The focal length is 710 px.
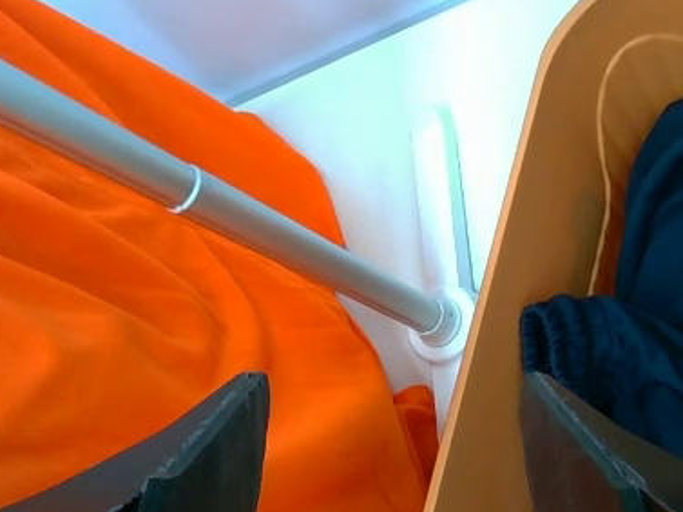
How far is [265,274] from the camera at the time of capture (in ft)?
1.508

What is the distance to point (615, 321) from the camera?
335 mm

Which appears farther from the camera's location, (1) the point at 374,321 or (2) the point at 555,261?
(1) the point at 374,321

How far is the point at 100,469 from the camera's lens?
96mm

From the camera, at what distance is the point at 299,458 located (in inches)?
13.80

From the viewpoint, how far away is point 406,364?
1.697ft

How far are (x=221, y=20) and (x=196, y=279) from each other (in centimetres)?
37.0

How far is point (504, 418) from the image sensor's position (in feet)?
1.096

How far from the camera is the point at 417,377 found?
1.667 feet

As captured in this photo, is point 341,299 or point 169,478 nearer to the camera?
point 169,478

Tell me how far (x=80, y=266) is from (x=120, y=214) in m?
0.049

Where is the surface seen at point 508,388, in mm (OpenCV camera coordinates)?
(80, 64, 334)

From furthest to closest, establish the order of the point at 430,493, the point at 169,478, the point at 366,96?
the point at 366,96 → the point at 430,493 → the point at 169,478

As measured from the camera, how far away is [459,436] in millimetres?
309

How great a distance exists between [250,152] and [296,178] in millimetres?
51

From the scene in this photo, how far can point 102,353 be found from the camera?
11.66 inches

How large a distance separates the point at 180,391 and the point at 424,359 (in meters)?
0.213

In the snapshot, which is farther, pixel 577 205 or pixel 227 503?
pixel 577 205

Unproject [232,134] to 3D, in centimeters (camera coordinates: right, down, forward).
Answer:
(-8.0, -9.0, 54.3)

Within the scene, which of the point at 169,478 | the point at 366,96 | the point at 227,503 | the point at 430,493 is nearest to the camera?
the point at 169,478

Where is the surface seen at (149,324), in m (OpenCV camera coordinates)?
(-0.091, 0.033, 0.345)

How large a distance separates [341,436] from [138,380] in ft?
0.396

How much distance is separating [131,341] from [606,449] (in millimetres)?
255
